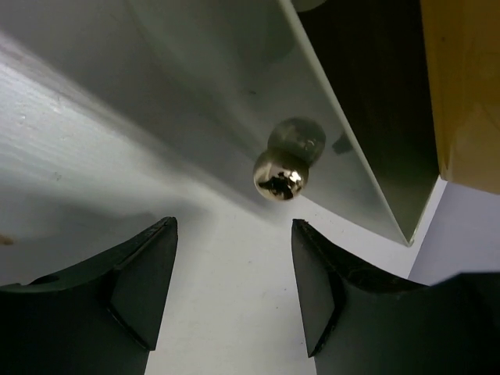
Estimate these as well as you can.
- the shiny round knob at 280,173 broader than 1cm
Yes or no?
- Yes
- The shiny round knob at 280,173 is how far from the camera?
- 12.1cm
